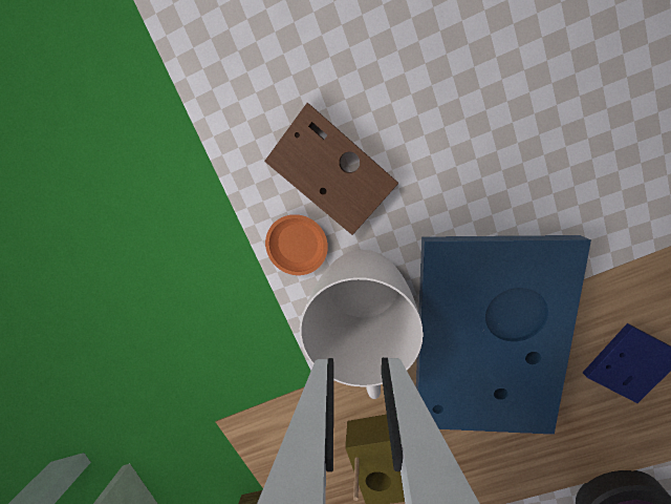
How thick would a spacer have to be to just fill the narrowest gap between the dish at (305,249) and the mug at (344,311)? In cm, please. 0.7
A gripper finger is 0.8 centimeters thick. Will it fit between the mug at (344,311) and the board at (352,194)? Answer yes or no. yes
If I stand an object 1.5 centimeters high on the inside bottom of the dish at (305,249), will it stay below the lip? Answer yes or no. no
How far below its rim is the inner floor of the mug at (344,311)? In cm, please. 9.1
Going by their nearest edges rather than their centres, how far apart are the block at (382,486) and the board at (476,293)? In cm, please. 2.0
